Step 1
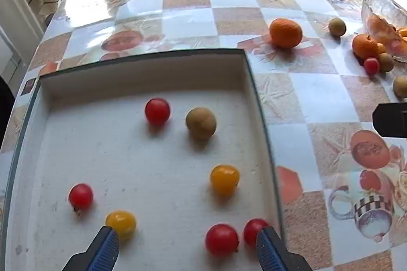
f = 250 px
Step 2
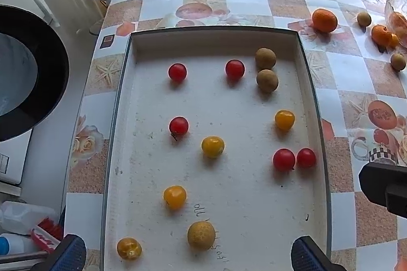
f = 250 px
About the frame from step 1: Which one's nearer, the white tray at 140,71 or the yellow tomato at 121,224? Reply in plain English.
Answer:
Looks like the yellow tomato.
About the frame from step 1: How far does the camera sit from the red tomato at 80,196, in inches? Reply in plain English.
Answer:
It's 6.9 inches away.
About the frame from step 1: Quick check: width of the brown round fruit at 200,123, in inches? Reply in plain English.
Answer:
Roughly 0.9 inches.
